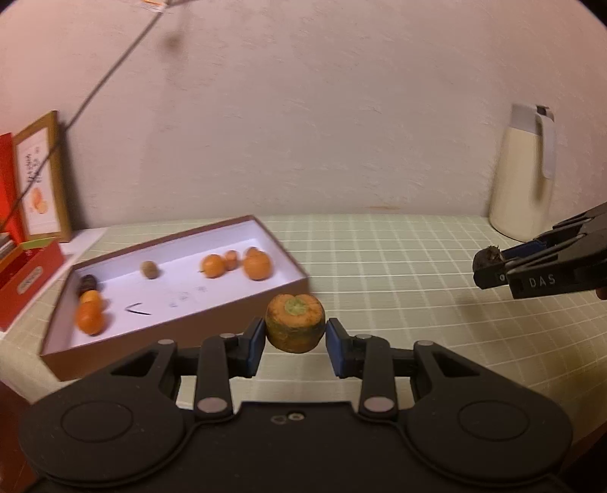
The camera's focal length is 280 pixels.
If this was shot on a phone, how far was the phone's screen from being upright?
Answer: approx. 29 degrees
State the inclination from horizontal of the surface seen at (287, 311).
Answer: approx. 13 degrees
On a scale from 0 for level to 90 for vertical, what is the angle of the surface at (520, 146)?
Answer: approx. 84 degrees
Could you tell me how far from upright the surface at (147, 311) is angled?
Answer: approx. 89 degrees
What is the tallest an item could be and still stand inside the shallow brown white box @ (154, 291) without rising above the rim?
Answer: approx. 43 mm
